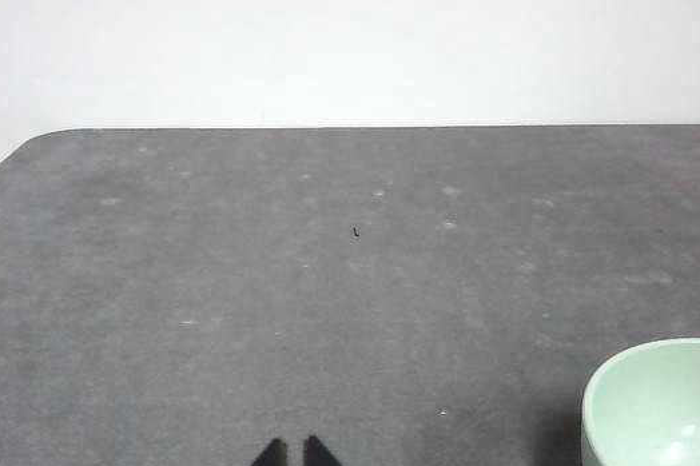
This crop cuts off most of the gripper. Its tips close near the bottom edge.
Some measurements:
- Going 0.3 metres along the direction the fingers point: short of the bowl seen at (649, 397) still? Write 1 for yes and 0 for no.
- 0
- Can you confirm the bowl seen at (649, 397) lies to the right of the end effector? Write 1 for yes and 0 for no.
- 1
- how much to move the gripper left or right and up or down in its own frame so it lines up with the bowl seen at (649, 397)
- right 0.150 metres, then down 0.055 metres
